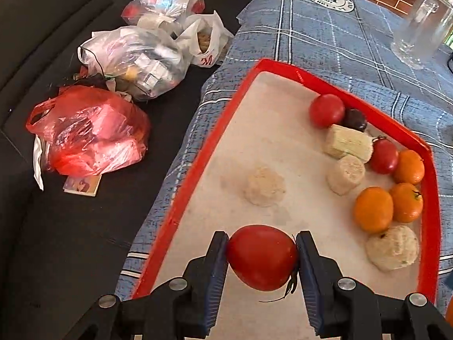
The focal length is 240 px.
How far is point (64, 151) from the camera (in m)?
0.398
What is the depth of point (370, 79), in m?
0.291
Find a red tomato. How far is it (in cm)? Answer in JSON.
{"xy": [261, 253], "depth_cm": 10.3}
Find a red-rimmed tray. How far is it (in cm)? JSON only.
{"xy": [430, 221], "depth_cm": 18.3}
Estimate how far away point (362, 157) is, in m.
0.187
